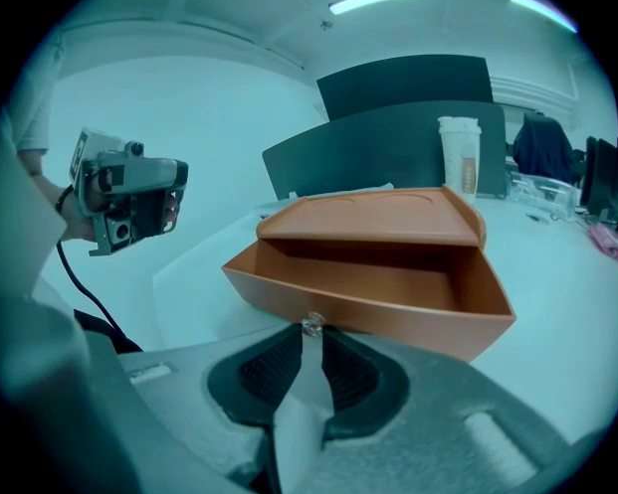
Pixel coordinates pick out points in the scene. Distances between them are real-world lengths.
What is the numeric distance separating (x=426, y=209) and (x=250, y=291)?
210mm

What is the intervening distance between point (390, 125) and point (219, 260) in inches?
22.89

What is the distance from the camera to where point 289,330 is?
0.091 m

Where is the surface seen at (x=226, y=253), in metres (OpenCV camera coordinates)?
(-0.224, 0.018, 0.379)

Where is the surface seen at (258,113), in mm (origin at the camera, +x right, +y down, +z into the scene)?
(-379, -982, 865)

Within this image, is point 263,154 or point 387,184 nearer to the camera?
point 387,184

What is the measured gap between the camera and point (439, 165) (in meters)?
0.298

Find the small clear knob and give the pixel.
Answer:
[310, 324]

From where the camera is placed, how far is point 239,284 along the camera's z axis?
156mm

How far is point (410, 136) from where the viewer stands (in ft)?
0.985

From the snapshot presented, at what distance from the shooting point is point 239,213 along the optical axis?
786mm

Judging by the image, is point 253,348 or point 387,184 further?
point 387,184

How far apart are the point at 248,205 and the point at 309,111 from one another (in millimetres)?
2267

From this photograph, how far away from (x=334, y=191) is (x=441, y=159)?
0.347 m

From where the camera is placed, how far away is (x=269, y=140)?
0.957 meters

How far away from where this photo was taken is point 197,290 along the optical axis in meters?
0.260

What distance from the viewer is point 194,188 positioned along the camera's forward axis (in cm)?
59.0

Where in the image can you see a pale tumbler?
[460, 155]

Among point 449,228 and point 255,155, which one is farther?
point 255,155
